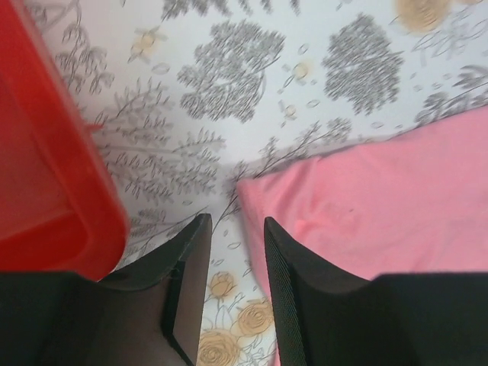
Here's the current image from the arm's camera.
How much lateral travel brings the tool tip in line with the pink cloth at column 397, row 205?
[A] right: 0.115 m
[B] left: 0.115 m
A
How much lateral travel brings the tool tip in line with the floral table cover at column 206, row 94?
left: 0.019 m
How far ahead of the fingertips, along the gripper's axis, is the floral table cover?
[A] 0.080 m
[B] 0.158 m
A
Where along the depth axis is the pink cloth, counting from the camera?
[A] 0.212 m
[B] 0.131 m
A
